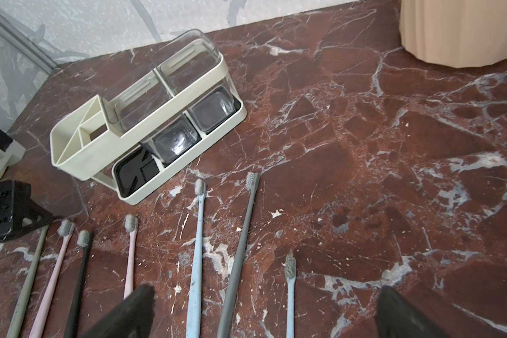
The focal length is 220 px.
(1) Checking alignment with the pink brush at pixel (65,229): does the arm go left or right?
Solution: Left
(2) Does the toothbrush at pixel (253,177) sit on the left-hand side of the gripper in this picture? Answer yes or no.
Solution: Yes
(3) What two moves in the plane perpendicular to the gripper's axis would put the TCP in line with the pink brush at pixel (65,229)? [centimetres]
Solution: 30.2 centimetres to the left, 14.4 centimetres down
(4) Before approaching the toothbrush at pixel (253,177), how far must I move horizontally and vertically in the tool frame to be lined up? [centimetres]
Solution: 1.4 centimetres to the left, 5.7 centimetres down
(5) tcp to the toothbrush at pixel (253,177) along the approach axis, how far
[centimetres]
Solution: 19.9 centimetres
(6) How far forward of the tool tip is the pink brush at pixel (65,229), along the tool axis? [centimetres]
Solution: 20.0 centimetres
